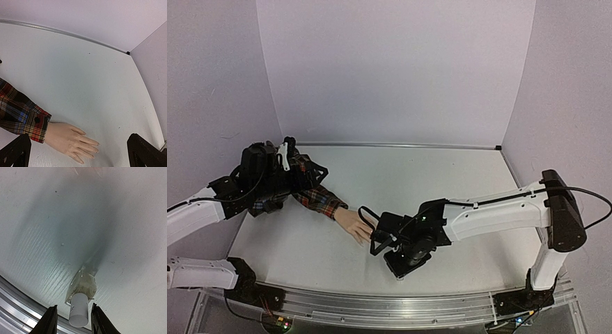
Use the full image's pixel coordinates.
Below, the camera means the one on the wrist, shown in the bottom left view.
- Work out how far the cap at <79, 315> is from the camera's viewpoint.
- That's 80 mm.
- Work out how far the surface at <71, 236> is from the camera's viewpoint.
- That's 132 mm.
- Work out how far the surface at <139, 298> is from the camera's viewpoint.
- That's 151 mm.
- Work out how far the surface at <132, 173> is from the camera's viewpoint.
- That's 114 mm.
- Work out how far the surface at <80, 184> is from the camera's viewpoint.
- That's 118 mm.
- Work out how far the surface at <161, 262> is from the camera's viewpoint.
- That's 139 mm.
